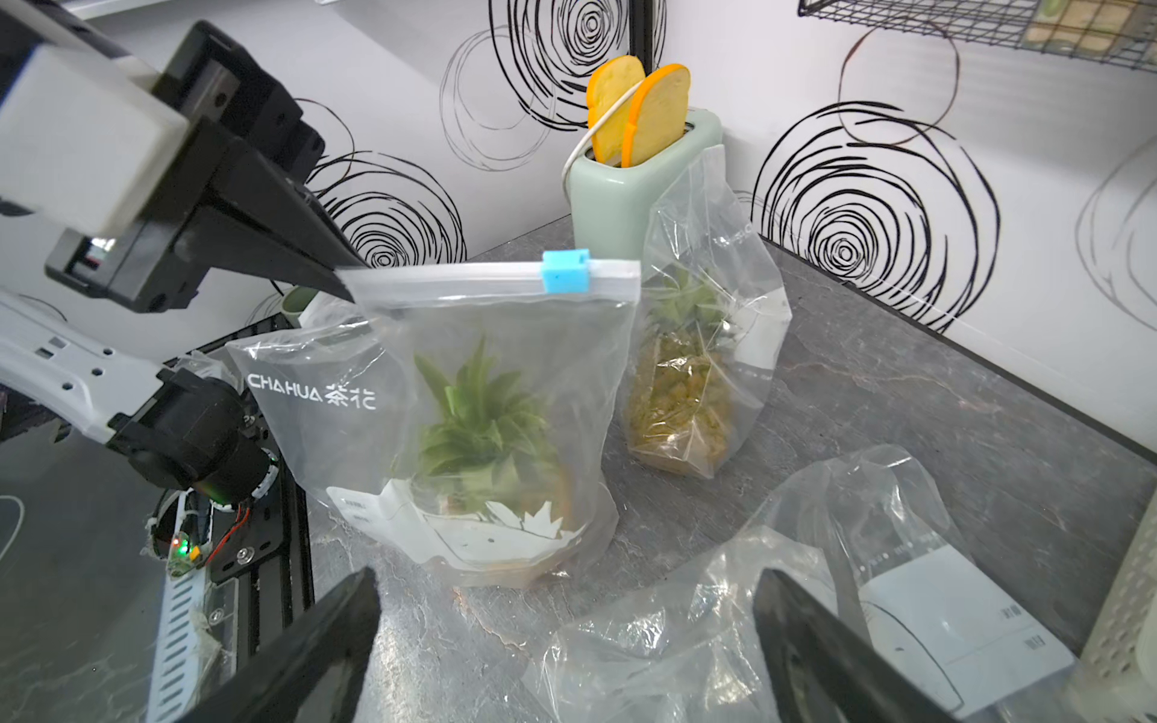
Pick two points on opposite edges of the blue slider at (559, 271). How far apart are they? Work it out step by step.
Actual span ≈ 1.7 cm
Edges: (540, 272), (589, 270)
Span in the image = √((589 − 540)² + (272 − 270)²) = 49 px
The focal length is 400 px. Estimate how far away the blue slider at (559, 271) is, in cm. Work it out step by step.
Distance = focal length × actual span ÷ span in the image = 400 × 1.7 ÷ 49 = 13.9 cm
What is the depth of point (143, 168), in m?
0.096
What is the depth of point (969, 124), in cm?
40.1
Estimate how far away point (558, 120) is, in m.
0.725
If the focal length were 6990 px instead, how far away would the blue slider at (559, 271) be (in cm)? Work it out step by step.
Distance = focal length × actual span ÷ span in the image = 6990 × 1.7 ÷ 49 = 242.5 cm
